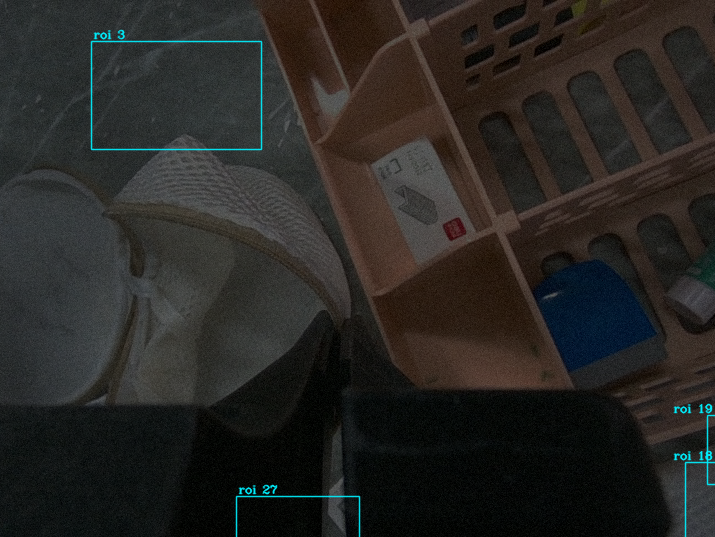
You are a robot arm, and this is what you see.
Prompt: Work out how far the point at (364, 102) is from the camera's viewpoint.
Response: I'd estimate 21.2 centimeters.

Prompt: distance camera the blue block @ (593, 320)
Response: Approximately 21.4 centimeters.

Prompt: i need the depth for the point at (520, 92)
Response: The point at (520, 92) sits about 24.8 centimeters away.

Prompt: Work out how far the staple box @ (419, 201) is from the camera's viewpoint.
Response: I'd estimate 21.9 centimeters.

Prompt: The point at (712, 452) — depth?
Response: About 18.8 centimeters from the camera.

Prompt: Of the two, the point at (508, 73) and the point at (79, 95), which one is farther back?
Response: Looks like the point at (79, 95).

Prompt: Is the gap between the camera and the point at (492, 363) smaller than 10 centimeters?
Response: no

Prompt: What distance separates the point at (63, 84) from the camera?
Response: Around 33.6 centimeters.

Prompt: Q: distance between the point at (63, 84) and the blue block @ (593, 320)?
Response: I get 36.7 centimeters.

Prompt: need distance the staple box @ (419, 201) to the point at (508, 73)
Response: About 8.2 centimeters apart.

